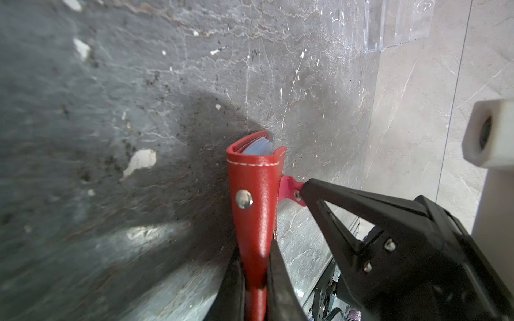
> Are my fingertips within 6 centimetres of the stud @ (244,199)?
Yes
